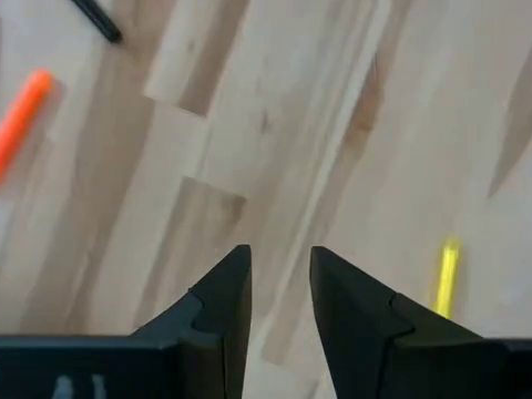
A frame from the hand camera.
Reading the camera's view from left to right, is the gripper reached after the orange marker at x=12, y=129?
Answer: yes
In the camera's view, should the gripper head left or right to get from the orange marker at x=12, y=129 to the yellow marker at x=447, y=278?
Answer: right
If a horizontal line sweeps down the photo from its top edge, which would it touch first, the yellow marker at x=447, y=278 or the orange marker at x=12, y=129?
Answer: the orange marker
